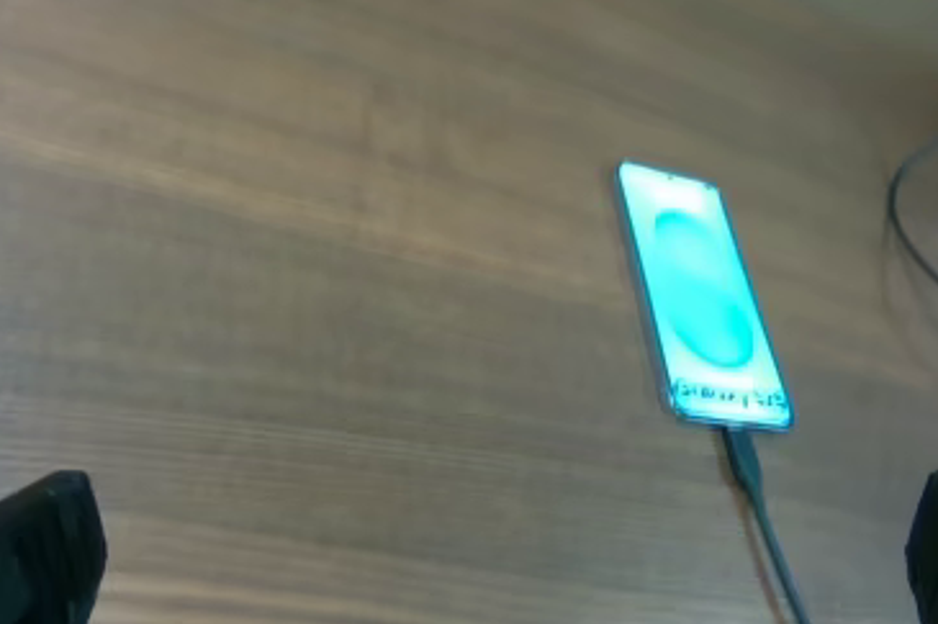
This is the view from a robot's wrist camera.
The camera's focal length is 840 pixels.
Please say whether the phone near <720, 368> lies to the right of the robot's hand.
Yes.
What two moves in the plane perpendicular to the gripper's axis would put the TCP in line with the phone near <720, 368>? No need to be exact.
Right by 4 in, down by 6 in.
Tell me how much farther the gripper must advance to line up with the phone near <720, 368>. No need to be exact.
10 in.
